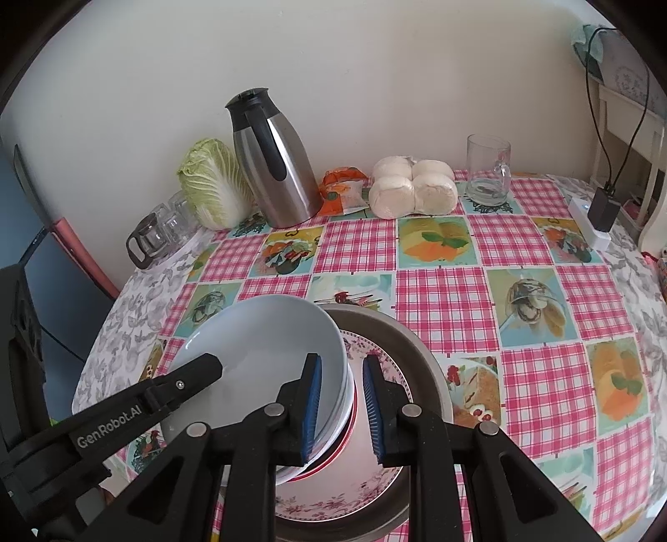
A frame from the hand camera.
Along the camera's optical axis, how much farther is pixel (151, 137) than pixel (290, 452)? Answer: Something like 17.2 inches.
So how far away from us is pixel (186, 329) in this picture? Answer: It's about 14.9 inches away.
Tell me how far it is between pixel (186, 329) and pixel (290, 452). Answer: About 16.0 inches.
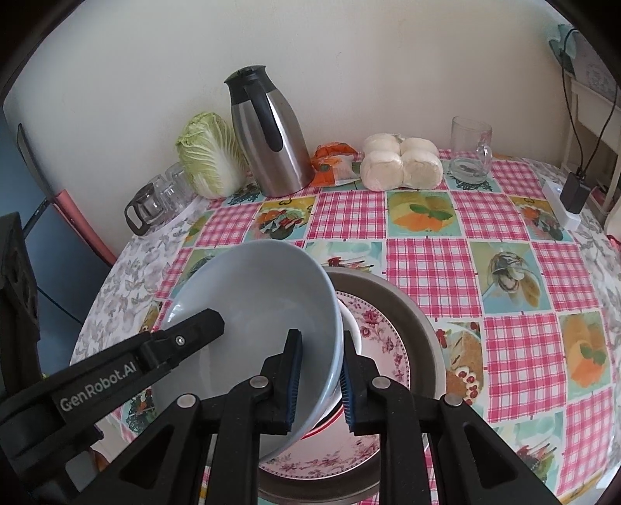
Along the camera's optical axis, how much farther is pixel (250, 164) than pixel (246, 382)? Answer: Something like 14.2 inches.
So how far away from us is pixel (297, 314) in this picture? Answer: It's about 4.8 inches away.
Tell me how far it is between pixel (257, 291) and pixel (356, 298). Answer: About 4.5 inches.
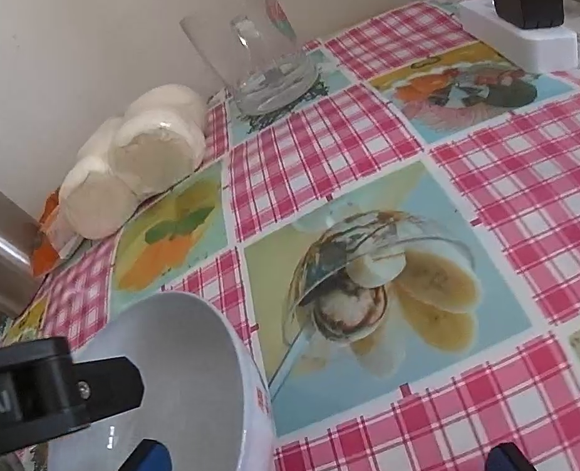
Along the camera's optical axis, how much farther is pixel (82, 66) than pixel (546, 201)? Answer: Something like 10.6 inches.
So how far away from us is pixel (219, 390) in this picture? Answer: It's about 5.3 inches away.
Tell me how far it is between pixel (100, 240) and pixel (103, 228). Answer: About 1.4 inches.
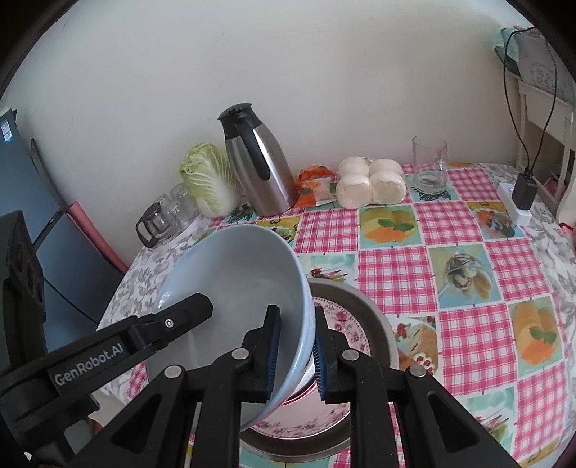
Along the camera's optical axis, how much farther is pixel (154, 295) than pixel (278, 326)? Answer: Something like 15.2 inches.
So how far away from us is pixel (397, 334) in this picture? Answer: It's about 10.2 inches away.
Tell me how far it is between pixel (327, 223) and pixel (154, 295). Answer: About 18.1 inches.
